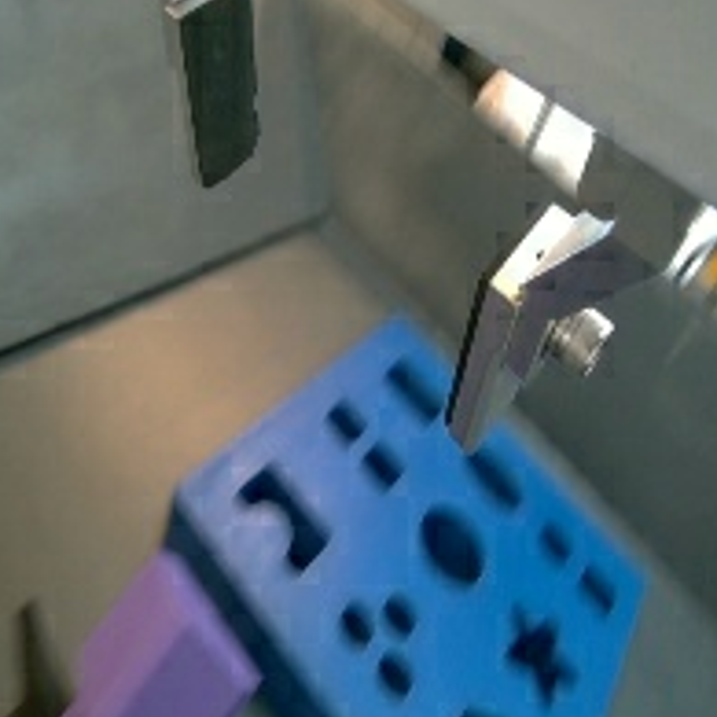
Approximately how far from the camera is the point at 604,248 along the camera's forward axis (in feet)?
0.320

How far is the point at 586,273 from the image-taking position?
0.101 meters

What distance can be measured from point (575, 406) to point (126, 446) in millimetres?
373

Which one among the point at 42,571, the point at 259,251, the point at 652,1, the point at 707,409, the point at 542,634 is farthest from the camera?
the point at 259,251

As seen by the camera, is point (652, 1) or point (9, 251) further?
point (9, 251)

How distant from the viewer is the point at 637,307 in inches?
19.07

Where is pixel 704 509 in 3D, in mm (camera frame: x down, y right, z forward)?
(91, 275, 477)

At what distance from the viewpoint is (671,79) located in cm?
7.4

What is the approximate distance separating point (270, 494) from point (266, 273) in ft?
0.704

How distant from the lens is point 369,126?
1.900ft

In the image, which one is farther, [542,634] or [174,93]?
[174,93]

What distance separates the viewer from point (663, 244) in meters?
0.093

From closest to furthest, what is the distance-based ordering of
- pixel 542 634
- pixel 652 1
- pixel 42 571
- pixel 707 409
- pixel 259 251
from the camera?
pixel 652 1
pixel 42 571
pixel 542 634
pixel 707 409
pixel 259 251

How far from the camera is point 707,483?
474 millimetres

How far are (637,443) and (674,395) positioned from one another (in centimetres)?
4.1

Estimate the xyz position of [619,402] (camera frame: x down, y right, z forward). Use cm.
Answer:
(2.8, 21.8, 49.9)

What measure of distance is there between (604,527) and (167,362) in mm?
375

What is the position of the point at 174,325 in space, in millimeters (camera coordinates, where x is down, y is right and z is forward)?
(-19, -144, 439)

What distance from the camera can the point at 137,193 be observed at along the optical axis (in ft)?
1.438

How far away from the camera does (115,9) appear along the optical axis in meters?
0.433

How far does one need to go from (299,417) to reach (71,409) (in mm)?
150

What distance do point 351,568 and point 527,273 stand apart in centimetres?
23.2

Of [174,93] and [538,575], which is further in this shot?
[174,93]
